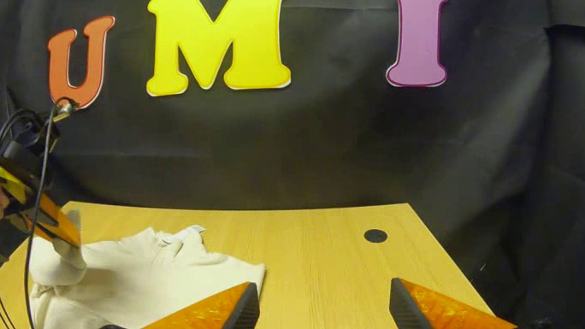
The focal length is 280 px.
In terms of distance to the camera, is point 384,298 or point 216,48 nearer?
point 384,298

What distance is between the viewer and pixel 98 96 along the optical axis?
1.993ft

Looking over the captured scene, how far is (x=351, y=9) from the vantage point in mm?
528

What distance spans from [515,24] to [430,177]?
581 mm

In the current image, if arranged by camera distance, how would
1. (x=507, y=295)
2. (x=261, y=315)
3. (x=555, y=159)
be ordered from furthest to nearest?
(x=507, y=295) → (x=555, y=159) → (x=261, y=315)

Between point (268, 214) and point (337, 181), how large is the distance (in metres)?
0.21

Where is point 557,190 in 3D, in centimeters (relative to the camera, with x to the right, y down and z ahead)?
(67.0, 7.9, 44.7)

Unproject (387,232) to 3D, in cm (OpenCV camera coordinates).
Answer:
(22.8, 19.2, 62.1)

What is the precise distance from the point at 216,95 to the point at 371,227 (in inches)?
20.83

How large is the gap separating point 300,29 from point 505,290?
3.406ft

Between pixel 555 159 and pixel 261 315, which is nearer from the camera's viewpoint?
pixel 261 315

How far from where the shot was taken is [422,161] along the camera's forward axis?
665 millimetres

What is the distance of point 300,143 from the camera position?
2.175 ft

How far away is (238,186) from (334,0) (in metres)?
0.59

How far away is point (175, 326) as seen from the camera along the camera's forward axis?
0.301 ft

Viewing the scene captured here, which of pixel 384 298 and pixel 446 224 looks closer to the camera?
pixel 384 298

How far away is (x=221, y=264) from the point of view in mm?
521

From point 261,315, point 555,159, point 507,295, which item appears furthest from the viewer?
point 507,295

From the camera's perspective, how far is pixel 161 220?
2.277ft

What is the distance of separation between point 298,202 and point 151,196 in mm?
439

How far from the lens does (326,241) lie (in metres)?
0.61

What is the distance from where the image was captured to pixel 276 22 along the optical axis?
54.8 centimetres

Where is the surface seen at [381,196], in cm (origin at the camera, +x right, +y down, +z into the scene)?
(24.7, 10.1, 72.6)
